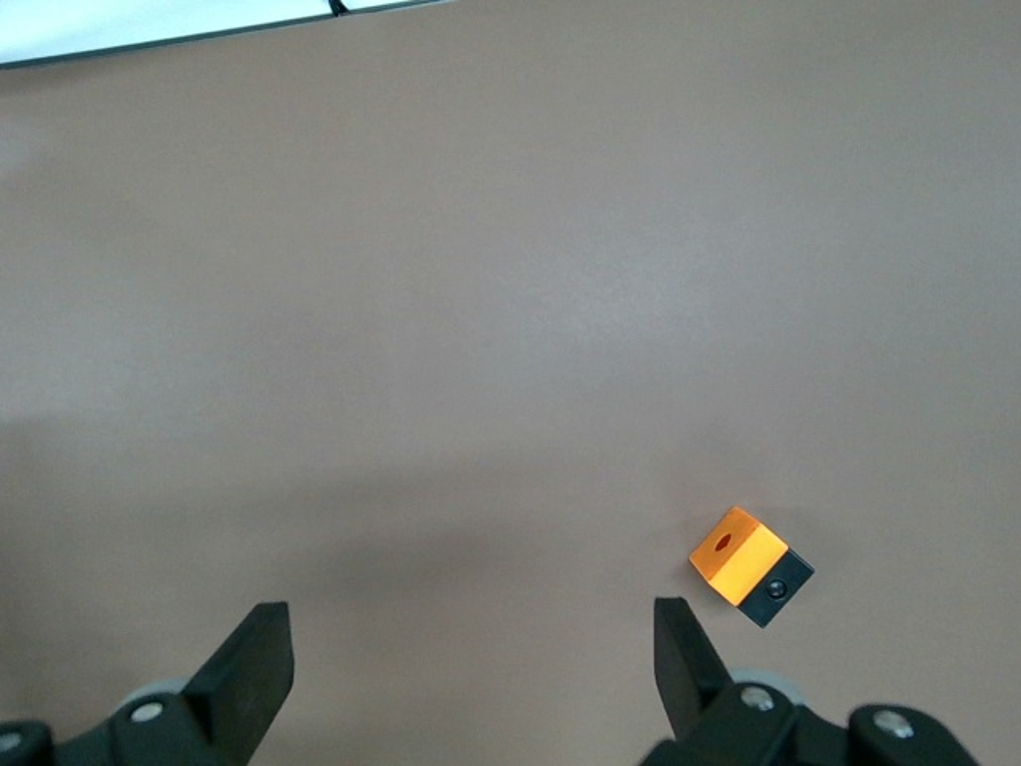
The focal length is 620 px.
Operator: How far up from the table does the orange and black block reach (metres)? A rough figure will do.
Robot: 0.07 metres
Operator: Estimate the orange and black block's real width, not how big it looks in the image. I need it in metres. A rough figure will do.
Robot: 0.09 metres
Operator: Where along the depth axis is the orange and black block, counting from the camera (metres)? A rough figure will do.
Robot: 0.54 metres
